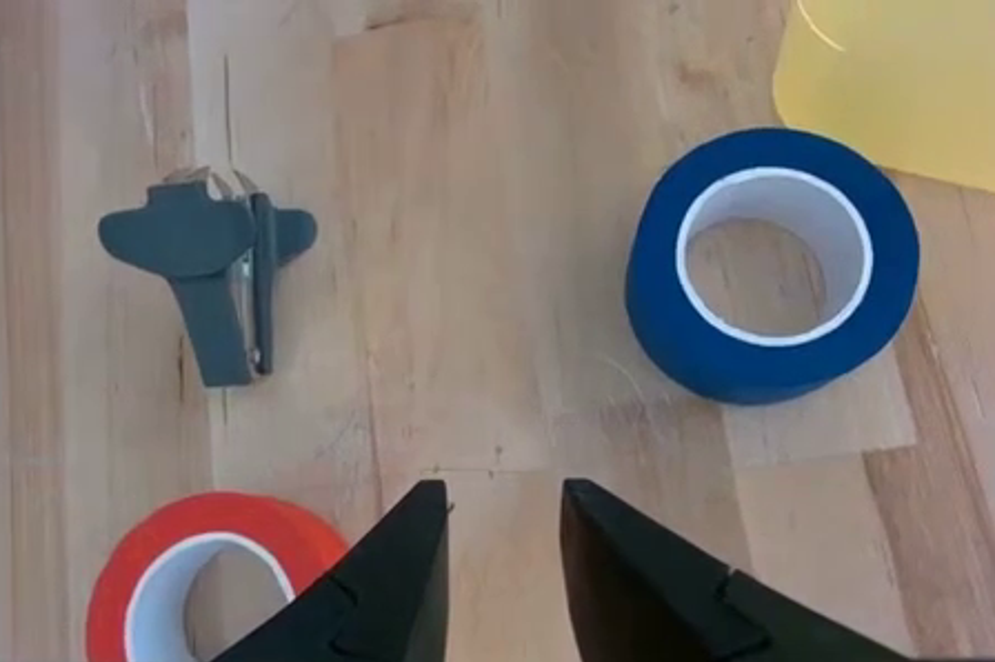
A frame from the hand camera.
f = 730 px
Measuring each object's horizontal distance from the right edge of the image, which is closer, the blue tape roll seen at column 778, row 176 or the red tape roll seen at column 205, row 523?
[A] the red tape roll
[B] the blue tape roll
B
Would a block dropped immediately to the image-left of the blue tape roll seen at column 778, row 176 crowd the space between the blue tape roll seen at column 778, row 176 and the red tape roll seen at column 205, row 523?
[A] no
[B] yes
B
